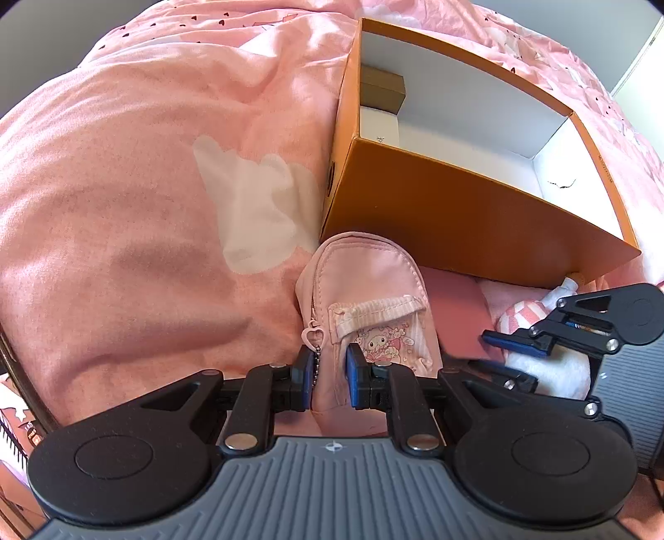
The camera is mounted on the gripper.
the box at (477, 216) depth estimate ... 7.5 in
closest between the pouch at (365, 290) and the card at (456, 315) ... the pouch
the bedspread at (124, 207) depth value ... 4.6 in
the bedspread at (124, 207)–the box at (477, 216) distance ... 8.1 in
